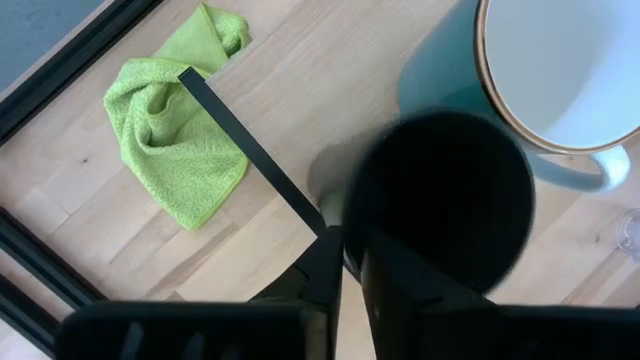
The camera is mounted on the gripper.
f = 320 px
Q: What's the camera depth reading for point (216, 67)?
A: approx. 33.0 cm
Q: What's the camera depth reading for point (536, 290)?
A: approx. 44.0 cm
Q: What's the camera depth reading for point (560, 303)?
A: approx. 44.7 cm
Q: What's the camera depth reading for point (221, 151)?
A: approx. 35.1 cm
Q: What's the camera depth reading for point (342, 95)?
A: approx. 23.6 cm
Q: What's the camera depth reading for point (310, 14)?
A: approx. 22.9 cm
